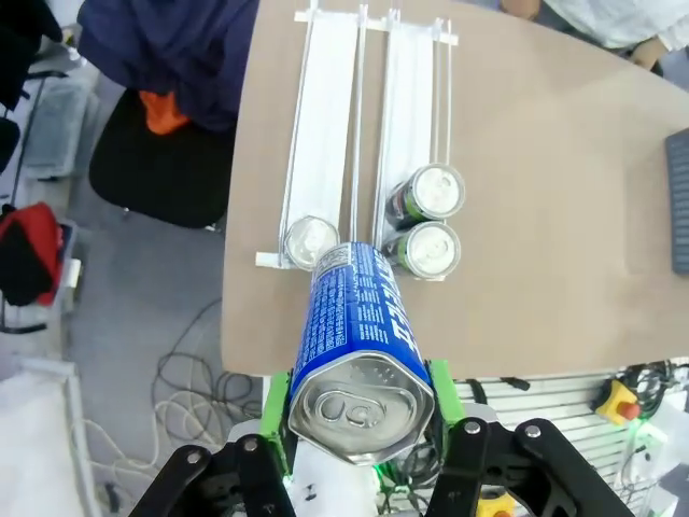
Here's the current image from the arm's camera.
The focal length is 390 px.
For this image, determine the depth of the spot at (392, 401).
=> About 12.8 centimeters
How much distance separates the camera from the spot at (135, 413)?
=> About 133.7 centimeters
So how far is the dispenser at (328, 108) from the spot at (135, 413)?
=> About 141.9 centimeters
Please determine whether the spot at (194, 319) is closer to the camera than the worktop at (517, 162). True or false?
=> False
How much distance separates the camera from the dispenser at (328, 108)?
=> About 49.2 centimeters
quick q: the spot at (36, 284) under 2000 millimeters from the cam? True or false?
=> True
